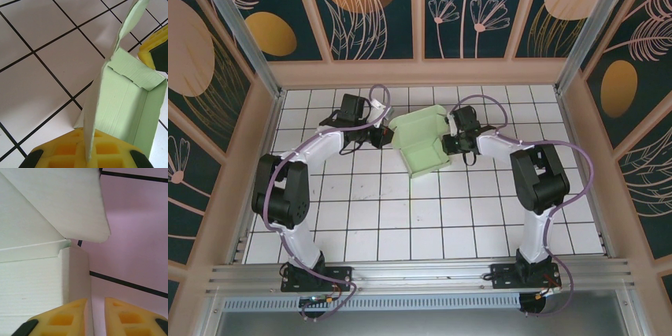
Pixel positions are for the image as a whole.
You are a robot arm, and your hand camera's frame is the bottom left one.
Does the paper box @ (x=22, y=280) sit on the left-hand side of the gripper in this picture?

Yes.

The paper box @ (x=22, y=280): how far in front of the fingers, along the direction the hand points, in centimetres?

6 centimetres forward.

